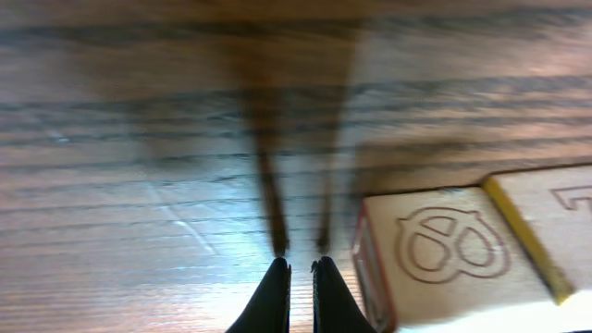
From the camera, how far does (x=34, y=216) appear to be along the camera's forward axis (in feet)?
0.224

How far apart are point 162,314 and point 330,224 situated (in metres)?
0.091

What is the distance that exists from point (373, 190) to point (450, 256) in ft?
0.071

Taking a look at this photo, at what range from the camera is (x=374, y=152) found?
0.062 m

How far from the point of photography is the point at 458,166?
69 mm

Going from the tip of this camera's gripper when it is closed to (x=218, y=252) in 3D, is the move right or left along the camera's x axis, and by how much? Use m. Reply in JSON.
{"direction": "left", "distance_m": 0.022}

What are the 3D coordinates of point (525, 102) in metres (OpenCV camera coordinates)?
(0.043, -0.012, 0.056)

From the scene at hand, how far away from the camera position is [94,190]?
0.063 meters

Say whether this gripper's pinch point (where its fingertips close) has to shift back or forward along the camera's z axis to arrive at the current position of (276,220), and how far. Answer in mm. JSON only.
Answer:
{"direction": "back", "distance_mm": 17}

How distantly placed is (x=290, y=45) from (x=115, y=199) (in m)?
0.052

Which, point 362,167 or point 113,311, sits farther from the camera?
point 113,311

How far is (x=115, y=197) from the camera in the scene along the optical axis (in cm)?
6.6

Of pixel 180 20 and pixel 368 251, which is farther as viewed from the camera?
pixel 368 251

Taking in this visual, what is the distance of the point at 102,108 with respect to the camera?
0.159 ft

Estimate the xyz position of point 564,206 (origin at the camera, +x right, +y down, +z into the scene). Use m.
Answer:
(0.059, 0.009, 0.065)

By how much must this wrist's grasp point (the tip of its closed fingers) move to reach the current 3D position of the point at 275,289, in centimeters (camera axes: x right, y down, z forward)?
(-0.4, -0.5, -2.4)

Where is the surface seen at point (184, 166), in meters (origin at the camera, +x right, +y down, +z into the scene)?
(-0.023, 0.000, 0.060)

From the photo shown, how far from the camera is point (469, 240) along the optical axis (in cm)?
6.6

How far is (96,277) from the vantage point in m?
0.094

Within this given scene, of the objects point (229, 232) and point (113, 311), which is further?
point (113, 311)

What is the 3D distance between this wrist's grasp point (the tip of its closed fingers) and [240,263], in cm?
1.7

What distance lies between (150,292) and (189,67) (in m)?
0.095

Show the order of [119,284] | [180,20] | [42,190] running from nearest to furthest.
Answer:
[180,20] → [42,190] → [119,284]

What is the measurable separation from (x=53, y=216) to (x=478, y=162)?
99 millimetres

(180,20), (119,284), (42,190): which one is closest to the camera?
(180,20)

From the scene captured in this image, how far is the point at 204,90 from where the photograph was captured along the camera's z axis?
48 mm
